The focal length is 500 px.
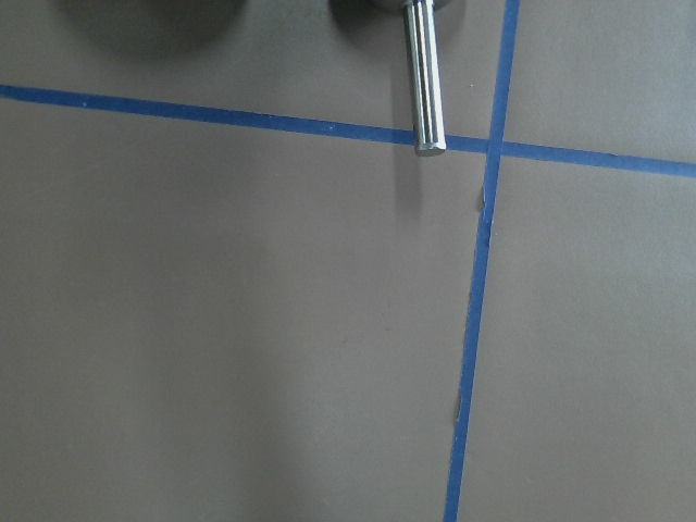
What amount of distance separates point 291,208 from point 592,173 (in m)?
0.219

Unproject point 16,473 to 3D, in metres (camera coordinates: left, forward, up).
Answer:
(0.236, 0.354, -0.152)

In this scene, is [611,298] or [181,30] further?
[611,298]

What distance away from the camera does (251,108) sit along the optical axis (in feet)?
1.144

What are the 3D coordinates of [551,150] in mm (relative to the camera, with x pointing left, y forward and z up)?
(-146, 362, 78)

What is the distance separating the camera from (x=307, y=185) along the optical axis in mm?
354

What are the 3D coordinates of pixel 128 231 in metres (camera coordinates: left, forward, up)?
(0.153, 0.349, 0.020)

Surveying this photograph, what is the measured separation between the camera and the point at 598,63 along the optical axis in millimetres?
360

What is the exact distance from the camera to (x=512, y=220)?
14.33 inches

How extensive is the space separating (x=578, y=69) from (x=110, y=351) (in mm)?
388

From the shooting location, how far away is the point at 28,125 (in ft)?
1.117

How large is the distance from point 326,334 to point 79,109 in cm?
23.0

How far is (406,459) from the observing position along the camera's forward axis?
0.371 m

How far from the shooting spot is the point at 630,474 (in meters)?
0.382

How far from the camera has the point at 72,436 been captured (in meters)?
0.355

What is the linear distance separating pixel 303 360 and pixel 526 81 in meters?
0.256

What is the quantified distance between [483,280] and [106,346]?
0.272 m

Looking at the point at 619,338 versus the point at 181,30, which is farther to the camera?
the point at 619,338

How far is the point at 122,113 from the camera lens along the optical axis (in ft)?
1.128

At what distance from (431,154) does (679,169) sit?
202 mm

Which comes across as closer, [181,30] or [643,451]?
[181,30]
